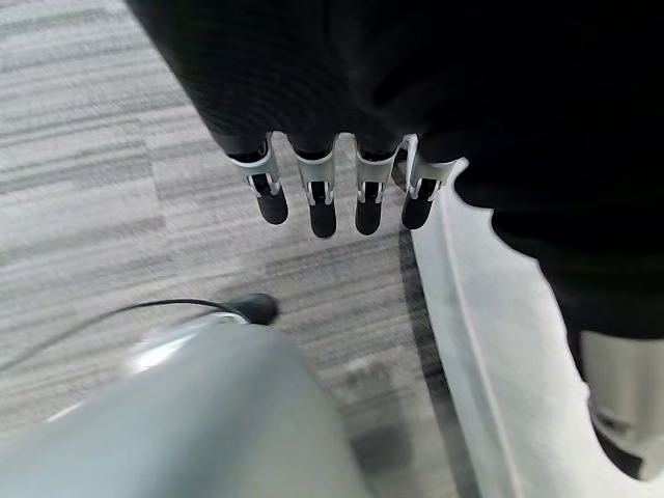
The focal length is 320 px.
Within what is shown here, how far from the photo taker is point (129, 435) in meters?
0.160

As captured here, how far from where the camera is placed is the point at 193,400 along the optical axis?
0.190 metres

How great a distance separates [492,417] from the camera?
0.326 metres

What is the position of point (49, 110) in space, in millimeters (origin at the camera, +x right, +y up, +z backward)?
(-479, 260, -534)

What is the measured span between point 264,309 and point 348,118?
1.612ft

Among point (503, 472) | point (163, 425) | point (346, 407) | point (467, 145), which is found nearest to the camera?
point (467, 145)

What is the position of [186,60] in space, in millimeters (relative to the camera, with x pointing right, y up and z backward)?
(-30, 41, -65)

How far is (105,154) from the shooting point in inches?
21.15

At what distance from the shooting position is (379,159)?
137mm

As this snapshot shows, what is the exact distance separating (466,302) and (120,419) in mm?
299

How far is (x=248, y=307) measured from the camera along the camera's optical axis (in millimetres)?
540

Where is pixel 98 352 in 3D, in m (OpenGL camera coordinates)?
(-0.380, -0.133, -0.514)

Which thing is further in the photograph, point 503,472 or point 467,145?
point 503,472

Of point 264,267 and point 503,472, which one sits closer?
point 503,472

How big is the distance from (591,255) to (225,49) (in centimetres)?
7.9

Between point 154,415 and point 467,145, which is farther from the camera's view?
point 154,415

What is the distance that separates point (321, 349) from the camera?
548 mm

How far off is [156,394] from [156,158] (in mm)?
480

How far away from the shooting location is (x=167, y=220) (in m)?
0.539

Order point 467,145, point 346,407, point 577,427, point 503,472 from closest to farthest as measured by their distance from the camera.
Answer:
point 467,145
point 577,427
point 503,472
point 346,407

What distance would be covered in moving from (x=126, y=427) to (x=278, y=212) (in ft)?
0.443

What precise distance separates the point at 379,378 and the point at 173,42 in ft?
1.829

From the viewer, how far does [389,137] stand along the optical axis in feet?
0.334
